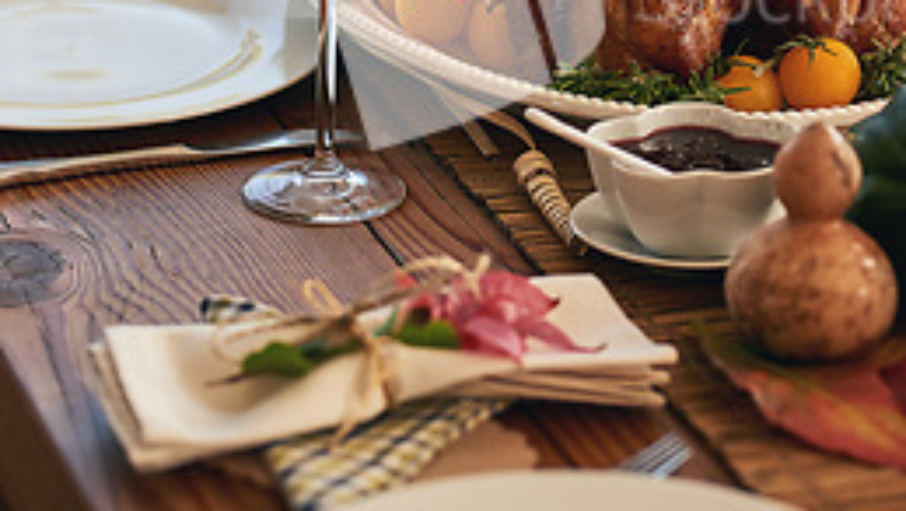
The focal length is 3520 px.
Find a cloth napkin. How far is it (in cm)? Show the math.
Location: (267, 411)
Endpoints: (106, 404), (673, 355)
Size in pixels = sqrt((673 - 106)**2 + (404 - 355)**2) = 569 px
Real size ~ 21.6 cm
Depth = focal length * real size / size in pixels = 3520 * 21.6 / 569 = 133.6 cm
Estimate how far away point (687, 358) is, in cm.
140.0
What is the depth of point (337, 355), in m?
1.343
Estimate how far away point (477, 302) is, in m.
1.360
